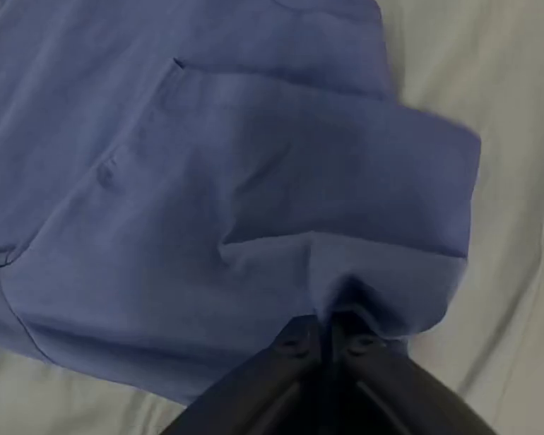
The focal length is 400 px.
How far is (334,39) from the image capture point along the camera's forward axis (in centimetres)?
18.1

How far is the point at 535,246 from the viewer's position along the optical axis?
5.12 inches

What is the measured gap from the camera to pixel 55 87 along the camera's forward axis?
0.248m

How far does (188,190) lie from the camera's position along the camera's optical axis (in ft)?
0.615

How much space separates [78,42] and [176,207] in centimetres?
16.5

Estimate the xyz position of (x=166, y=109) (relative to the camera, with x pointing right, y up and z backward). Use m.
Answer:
(-0.057, 0.055, -0.203)

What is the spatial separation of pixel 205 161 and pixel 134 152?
4.5cm

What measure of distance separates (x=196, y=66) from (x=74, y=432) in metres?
0.210

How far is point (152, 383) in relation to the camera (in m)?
0.174

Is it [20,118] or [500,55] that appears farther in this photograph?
[20,118]

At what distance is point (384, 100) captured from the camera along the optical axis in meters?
0.164

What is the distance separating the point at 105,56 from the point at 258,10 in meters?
0.111

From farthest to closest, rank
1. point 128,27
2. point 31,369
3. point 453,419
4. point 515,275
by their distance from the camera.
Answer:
point 128,27 > point 31,369 > point 515,275 > point 453,419

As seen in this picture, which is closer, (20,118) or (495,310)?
(495,310)

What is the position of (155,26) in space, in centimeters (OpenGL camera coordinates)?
(-7.6, 11.7, -22.7)

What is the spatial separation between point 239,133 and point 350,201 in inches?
2.47

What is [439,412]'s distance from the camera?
2.60 inches

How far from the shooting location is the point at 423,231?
0.481 feet

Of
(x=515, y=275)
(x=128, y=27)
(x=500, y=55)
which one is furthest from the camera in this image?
(x=128, y=27)

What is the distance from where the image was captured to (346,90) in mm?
172

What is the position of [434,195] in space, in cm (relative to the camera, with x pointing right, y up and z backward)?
(6.4, 0.7, -14.8)

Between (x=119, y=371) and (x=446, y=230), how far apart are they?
0.162 m

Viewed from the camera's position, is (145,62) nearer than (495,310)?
No
